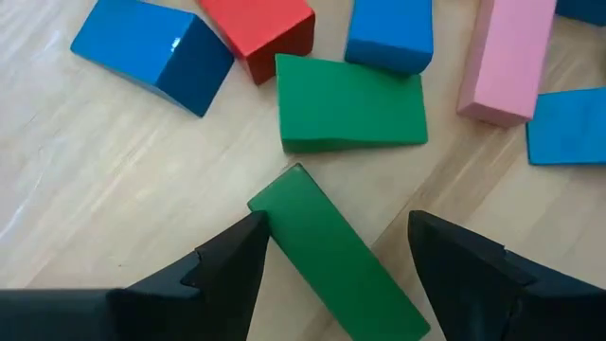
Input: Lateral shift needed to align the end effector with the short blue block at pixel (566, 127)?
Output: Right by 9.1 cm.
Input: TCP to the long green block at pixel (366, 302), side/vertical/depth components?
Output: Right by 1.0 cm, down by 1.9 cm and back by 1.6 cm.
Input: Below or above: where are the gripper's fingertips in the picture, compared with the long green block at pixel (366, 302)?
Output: Above.
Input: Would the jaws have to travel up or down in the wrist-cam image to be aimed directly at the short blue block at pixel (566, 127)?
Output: Up.
